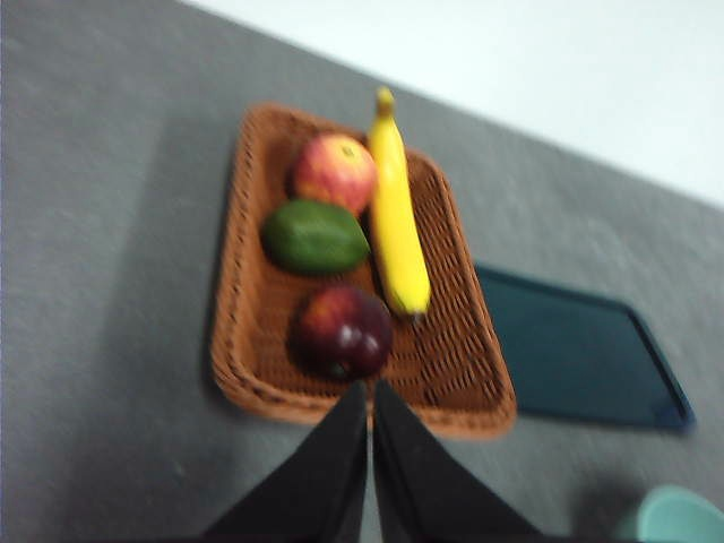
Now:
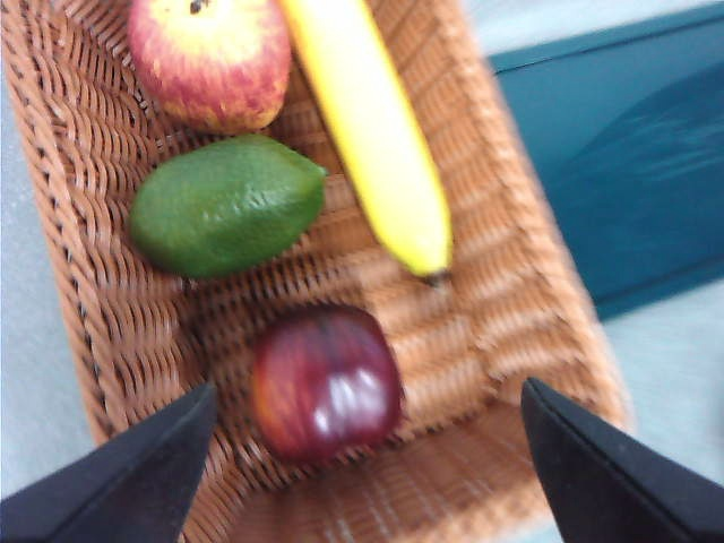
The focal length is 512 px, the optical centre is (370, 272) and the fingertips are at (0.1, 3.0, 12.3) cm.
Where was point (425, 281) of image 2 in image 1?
[409, 318]
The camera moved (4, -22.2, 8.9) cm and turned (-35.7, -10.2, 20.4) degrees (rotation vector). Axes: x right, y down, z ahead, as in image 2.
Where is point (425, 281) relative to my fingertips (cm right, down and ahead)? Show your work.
Match in image 1: (409, 318)
Lens distortion: small
With the camera's turn undone = (409, 318) rotated by (35.7, 10.2, -20.4) degrees = (469, -69)
Shift in y = -69 − 281 = -350 px
Pixels from centre = -69 − 272 = -341 px
Depth = (focal length × move down − pixels from centre × move ahead) / shift = (512 × (-22.2) − (-341) × 8.9) / (-350) = (-11366.4 − (-3034.9)) / (-350) = -8331.5 / (-350) = 23.8 cm
Right of the camera = (x − centre x) × depth / focal length = (425 − 370) × 23.8 / 512 = 2.6 cm
Down from the camera = (y − centre y) × depth / focal length = (281 − 272) × 23.8 / 512 = 0.4 cm
From the fingertips = (right, down, depth) − fingertips = (2.6, 0.4, 23.8) − (0.1, 3.0, 12.3) = (2.5, -2.6, 11.5) cm
Is that point where the fingertips would close? no
